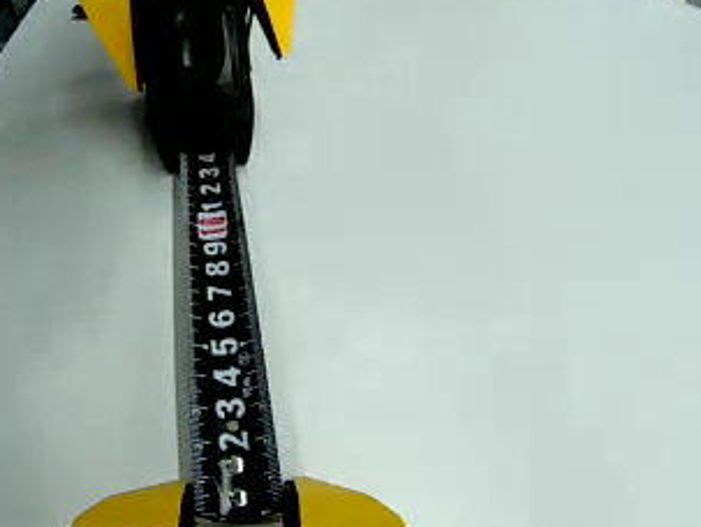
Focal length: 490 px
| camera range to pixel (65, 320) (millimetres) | 153 |
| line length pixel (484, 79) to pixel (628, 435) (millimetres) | 216 |
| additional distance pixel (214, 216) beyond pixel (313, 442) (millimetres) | 34 |
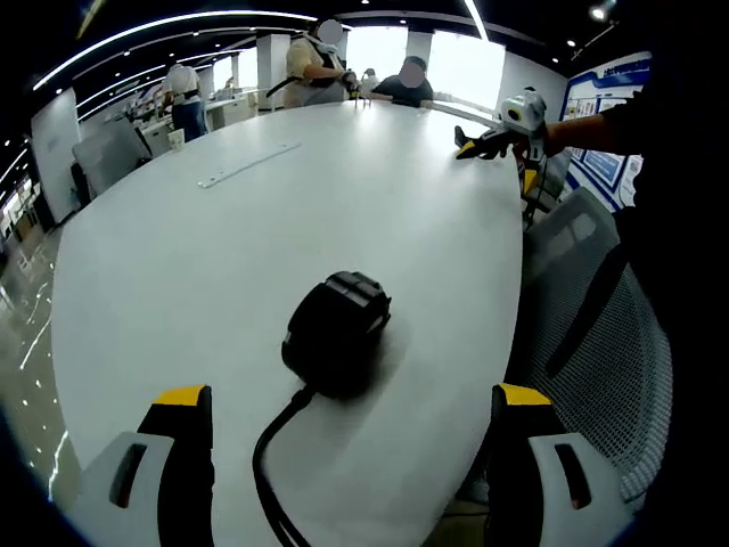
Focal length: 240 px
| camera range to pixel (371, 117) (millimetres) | 948 |
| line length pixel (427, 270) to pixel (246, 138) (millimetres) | 772 |
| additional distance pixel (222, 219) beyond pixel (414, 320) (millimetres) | 95 |
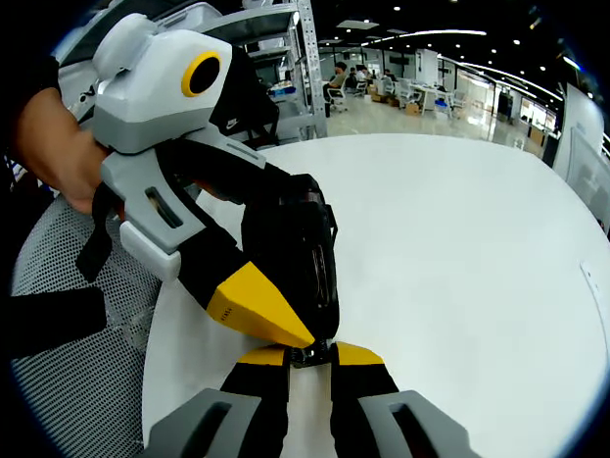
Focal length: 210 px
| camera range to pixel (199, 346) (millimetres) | 130 |
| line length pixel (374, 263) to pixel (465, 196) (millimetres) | 184 |
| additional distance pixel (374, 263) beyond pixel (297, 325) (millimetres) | 82 |
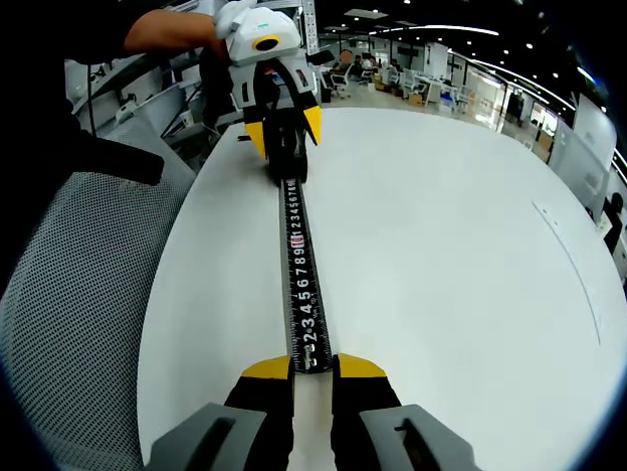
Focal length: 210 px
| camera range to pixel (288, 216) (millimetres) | 200 |
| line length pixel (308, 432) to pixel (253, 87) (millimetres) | 329 |
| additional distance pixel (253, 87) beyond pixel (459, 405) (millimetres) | 118 |
